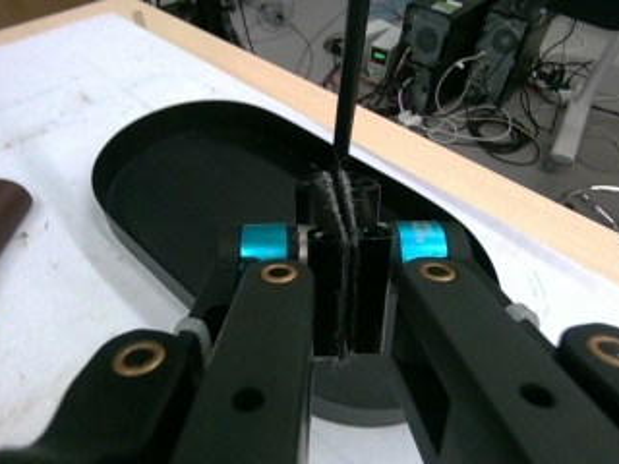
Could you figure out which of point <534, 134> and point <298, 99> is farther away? point <534, 134>
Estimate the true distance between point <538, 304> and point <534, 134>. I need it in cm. about 145.8 centimeters
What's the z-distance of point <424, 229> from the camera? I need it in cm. about 9.4 centimeters
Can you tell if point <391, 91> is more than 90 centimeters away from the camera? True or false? true
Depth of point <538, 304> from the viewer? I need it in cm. about 26.7 centimeters
